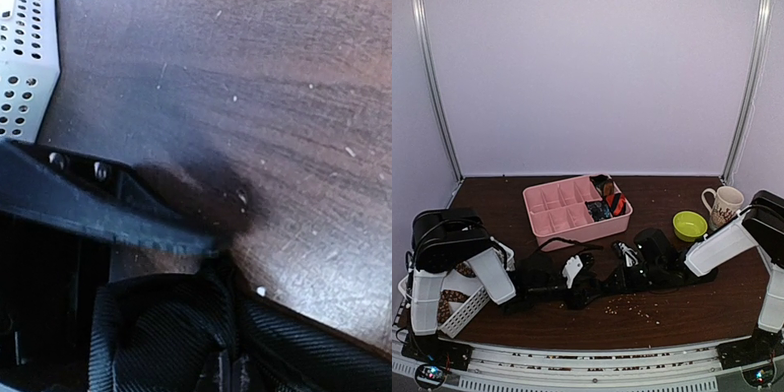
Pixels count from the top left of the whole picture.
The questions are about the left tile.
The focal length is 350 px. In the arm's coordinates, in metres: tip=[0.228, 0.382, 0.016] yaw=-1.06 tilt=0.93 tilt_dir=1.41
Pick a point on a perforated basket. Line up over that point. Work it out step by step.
Perforated basket: pixel (8, 52)
Spot straight below the gripper: (232, 366)
Offset right in the picture ≈ -0.188 m
Offset up in the picture ≈ 0.170 m
Picture right, in the arm's axes = (cos(yaw), sin(yaw)) = (cos(-1.06), sin(-1.06)) = (0.489, -0.872)
Picture up, in the arm's axes = (-sin(yaw), cos(yaw)) = (0.872, 0.489)
Move = offset right × picture right + offset up × picture up = -0.188 × (0.489, -0.872) + 0.170 × (0.872, 0.489) = (0.056, 0.247) m
Goal = tip + move = (0.228, 0.382) + (0.056, 0.247) = (0.284, 0.629) m
Distance to move = √(0.056² + 0.247²) = 0.253 m
Lined up before the move (within 0.02 m)? 0.253 ≥ 0.02, so no
